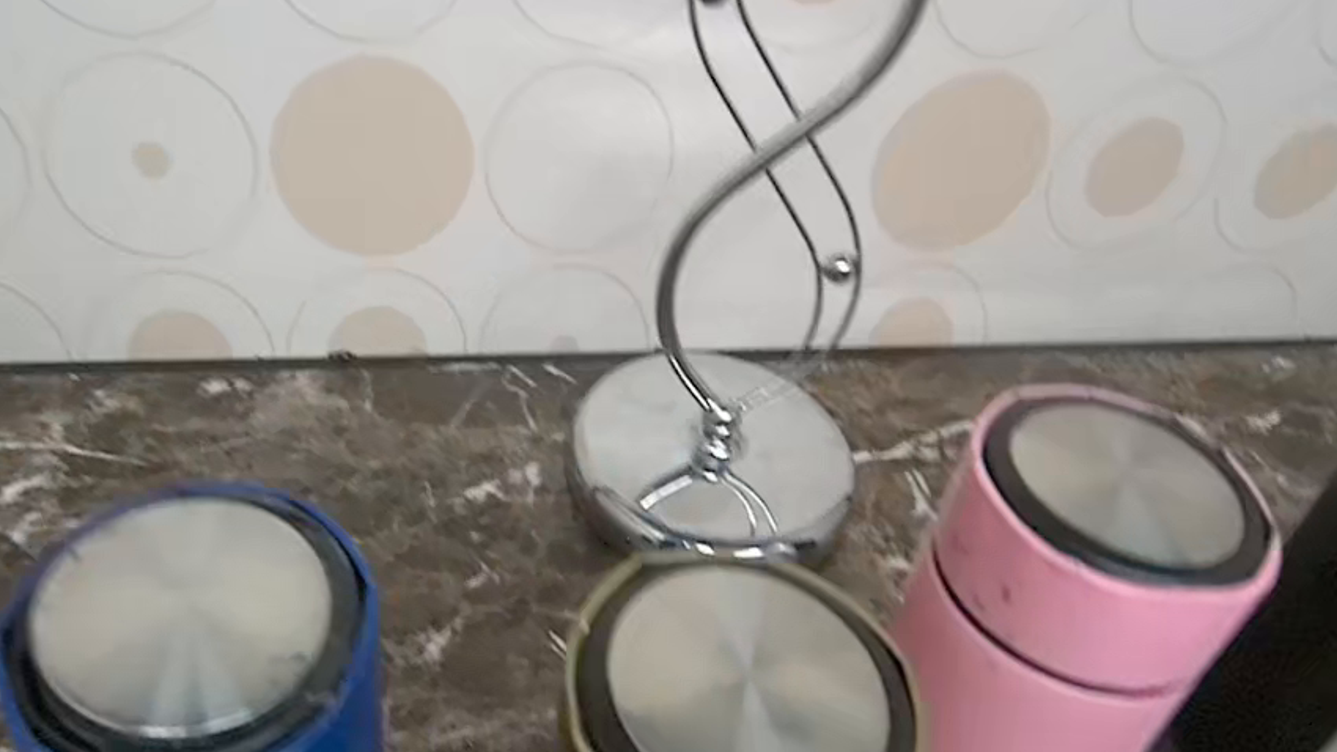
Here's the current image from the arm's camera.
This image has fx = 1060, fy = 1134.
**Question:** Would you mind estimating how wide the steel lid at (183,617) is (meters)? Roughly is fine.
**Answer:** 0.05 m

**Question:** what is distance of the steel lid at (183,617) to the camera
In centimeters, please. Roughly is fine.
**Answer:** 18 cm

